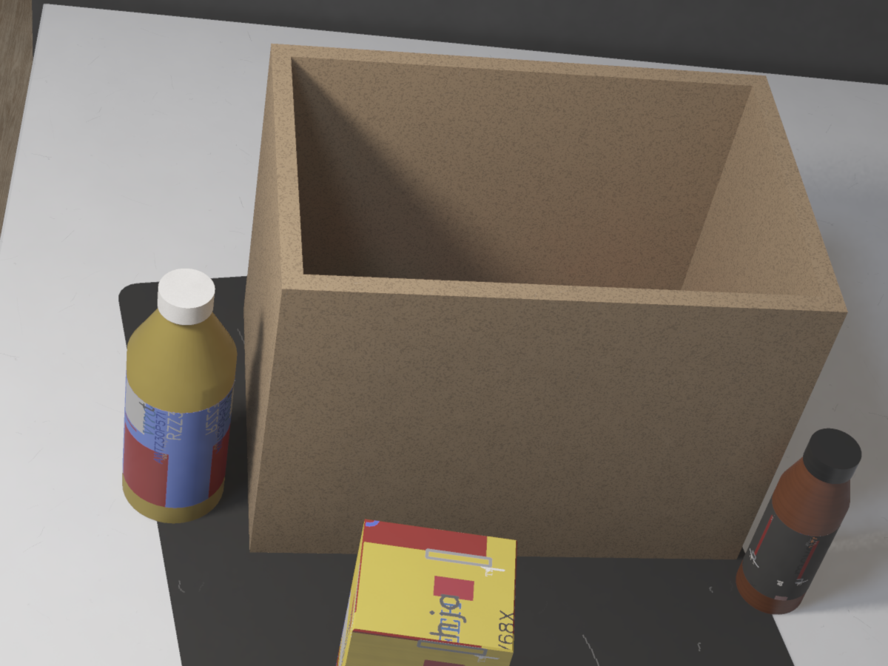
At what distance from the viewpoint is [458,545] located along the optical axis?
84.1 cm

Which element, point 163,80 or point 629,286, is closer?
point 629,286

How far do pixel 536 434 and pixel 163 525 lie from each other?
23.2 cm

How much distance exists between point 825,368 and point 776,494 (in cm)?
22.8

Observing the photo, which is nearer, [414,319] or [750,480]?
[414,319]

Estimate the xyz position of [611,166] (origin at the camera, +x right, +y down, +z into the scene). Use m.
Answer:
(0.104, -0.104, 1.105)

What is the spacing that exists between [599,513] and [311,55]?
1.037 ft

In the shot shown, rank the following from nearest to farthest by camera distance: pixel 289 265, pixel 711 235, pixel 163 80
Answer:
pixel 289 265 < pixel 711 235 < pixel 163 80

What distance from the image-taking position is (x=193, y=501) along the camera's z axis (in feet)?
3.416

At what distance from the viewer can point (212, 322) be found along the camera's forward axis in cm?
97.0

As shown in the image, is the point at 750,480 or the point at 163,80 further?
the point at 163,80

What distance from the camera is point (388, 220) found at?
112.1 centimetres

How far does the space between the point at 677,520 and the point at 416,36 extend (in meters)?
0.533

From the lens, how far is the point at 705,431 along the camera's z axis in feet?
3.291

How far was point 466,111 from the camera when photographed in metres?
1.062

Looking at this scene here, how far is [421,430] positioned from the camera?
3.212 feet

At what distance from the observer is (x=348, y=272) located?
1151 mm

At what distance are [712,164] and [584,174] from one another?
0.081 metres

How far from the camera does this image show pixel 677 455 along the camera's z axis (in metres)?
1.017

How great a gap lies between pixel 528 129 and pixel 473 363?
0.197 metres

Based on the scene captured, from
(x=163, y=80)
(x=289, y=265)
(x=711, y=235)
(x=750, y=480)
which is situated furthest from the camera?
(x=163, y=80)

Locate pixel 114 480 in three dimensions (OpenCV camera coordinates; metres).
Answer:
(-0.198, 0.089, 1.068)

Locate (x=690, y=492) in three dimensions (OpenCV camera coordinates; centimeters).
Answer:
(14.5, 9.4, 104.3)
